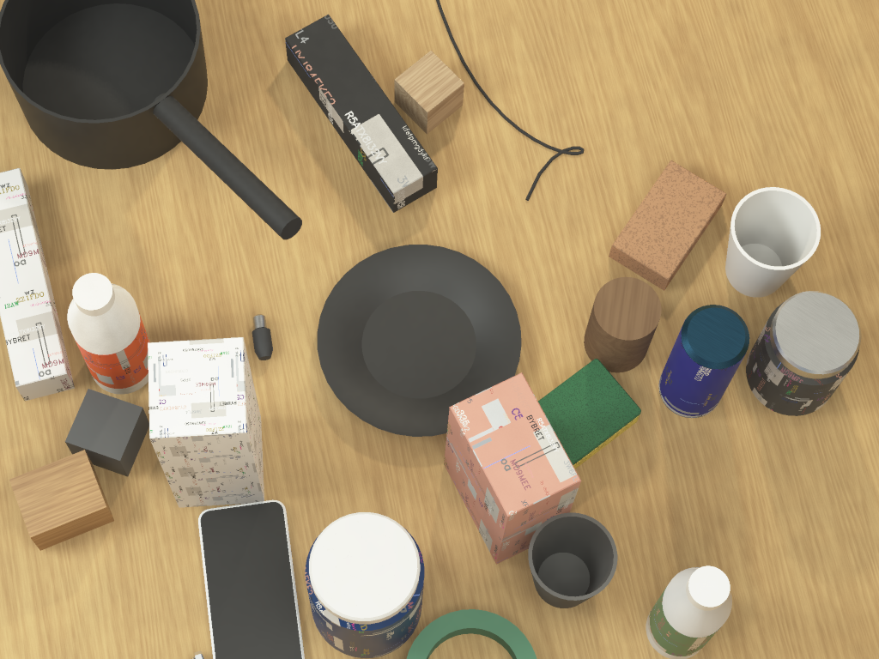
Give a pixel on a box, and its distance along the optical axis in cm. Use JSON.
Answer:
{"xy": [361, 113], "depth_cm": 157.8}

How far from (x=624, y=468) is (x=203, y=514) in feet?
1.134

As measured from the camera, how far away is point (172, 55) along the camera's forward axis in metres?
1.635

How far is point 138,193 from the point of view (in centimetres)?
159.3

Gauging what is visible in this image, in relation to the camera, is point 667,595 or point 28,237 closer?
point 667,595

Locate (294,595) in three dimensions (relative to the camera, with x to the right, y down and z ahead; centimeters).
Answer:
(-11.5, 21.2, 146.8)

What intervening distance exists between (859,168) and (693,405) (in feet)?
0.938

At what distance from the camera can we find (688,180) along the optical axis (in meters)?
1.581

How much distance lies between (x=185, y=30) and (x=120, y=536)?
0.459m

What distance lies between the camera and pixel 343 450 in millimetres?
1519

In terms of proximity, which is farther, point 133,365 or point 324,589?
point 133,365

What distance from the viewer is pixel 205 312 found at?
155.7 cm

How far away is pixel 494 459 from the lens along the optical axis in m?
1.356

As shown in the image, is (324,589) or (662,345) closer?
(324,589)

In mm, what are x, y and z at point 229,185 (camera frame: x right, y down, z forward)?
(-169, -116, 1483)

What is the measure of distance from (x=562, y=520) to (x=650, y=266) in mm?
251

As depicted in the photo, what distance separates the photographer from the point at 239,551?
58.23 inches

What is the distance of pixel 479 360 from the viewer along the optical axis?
1542 millimetres

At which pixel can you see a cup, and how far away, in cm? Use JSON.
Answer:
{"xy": [571, 559], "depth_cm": 148.8}
